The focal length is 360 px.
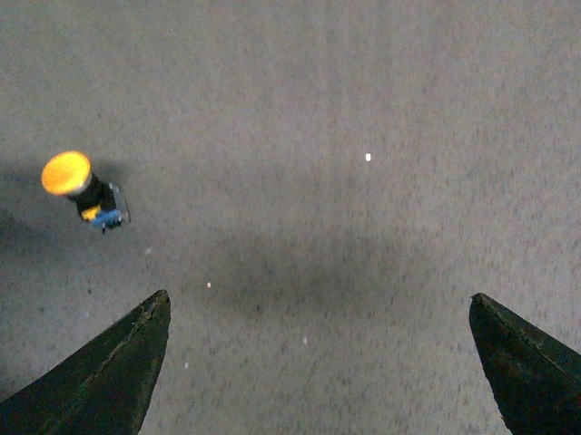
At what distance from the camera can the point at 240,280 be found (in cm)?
29.1

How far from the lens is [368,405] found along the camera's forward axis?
0.241m

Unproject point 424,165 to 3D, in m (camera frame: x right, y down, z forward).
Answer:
(0.122, -0.052, 0.329)

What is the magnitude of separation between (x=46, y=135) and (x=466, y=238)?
0.441 meters

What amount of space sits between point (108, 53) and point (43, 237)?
270 mm

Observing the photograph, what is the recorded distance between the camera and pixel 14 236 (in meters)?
0.332

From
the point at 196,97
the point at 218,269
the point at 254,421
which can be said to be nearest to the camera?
the point at 254,421

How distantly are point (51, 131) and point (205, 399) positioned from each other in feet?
1.118

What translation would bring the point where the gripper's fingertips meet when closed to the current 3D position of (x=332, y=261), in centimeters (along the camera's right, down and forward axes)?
(2.6, 0.9, 19.1)

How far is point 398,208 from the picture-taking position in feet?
1.014

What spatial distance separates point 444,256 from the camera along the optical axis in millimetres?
285

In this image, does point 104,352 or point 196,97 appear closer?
point 104,352

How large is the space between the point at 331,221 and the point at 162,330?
229mm

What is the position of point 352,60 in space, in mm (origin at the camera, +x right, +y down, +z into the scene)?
(70, -184, 410)

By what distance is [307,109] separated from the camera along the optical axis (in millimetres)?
378

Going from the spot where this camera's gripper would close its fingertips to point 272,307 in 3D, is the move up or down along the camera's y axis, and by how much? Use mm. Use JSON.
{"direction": "down", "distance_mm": 44}

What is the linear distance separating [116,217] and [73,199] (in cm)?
3.9

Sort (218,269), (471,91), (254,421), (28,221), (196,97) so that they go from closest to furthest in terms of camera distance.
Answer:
(254,421) < (218,269) < (28,221) < (471,91) < (196,97)

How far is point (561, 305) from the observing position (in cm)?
25.9

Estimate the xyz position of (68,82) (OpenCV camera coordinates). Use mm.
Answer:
(-275, -172, 443)

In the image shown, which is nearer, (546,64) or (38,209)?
(38,209)

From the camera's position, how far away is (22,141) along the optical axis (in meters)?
0.397

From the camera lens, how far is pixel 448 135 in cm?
34.3

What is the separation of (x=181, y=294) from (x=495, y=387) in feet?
0.806

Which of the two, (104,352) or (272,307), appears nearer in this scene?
(104,352)

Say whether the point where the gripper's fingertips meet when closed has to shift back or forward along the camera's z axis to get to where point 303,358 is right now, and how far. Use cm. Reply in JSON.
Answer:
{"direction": "forward", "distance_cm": 15.8}

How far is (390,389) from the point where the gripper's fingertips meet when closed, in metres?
0.180
